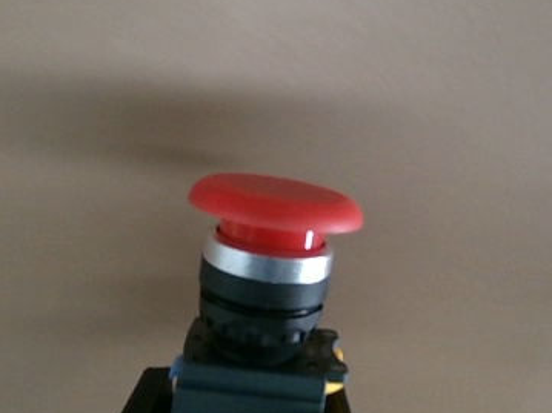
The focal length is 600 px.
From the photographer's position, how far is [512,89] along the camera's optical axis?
0.267 metres

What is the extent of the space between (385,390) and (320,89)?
0.507 feet

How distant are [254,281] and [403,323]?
7.16 inches

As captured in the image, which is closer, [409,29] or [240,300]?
[240,300]

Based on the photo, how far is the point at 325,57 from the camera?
0.845 feet

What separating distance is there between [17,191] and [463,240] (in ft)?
0.676

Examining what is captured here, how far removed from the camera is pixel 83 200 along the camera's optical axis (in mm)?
266

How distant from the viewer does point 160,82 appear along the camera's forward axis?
255 mm

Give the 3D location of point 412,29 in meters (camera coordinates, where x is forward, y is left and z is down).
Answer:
(0.257, -0.060, -0.078)

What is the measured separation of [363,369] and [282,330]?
0.179 m

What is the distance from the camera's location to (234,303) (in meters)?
0.132

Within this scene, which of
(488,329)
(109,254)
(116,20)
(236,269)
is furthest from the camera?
(488,329)

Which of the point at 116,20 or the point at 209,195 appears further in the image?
the point at 116,20

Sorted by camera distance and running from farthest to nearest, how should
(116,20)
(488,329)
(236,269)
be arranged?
(488,329)
(116,20)
(236,269)

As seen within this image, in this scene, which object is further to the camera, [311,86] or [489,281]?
[489,281]

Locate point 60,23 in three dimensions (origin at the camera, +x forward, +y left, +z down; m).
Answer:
(0.246, 0.089, -0.076)

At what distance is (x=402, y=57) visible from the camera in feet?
0.852

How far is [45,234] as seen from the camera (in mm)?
269

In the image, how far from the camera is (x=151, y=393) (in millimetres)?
145

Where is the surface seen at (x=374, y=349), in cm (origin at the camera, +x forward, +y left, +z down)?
(29.5, -4.9, 7.0)

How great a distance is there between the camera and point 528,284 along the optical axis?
293 mm

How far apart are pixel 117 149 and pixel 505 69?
0.580 ft

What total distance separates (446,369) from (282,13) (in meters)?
0.192
